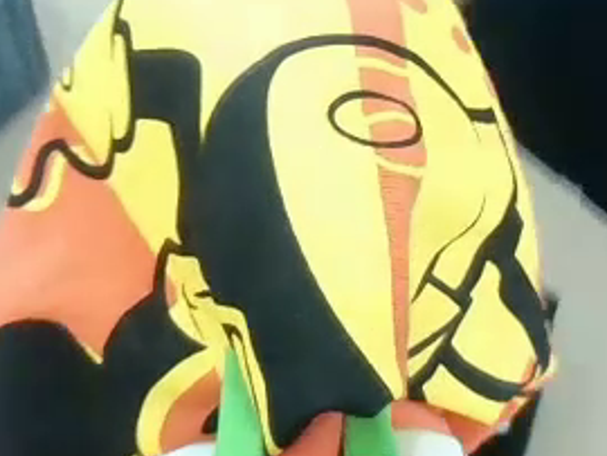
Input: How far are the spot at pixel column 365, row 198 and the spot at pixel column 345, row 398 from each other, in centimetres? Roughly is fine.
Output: It's about 3 cm.
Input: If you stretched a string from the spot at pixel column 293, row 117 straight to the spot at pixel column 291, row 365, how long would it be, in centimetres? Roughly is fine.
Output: Around 4 cm, point to point.
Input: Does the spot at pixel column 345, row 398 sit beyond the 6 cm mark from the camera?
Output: yes
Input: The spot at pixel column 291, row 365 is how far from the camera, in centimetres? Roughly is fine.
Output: 11 cm from the camera.
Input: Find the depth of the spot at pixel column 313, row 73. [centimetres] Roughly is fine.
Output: Looks like 12 cm.
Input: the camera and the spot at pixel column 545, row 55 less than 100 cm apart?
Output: yes
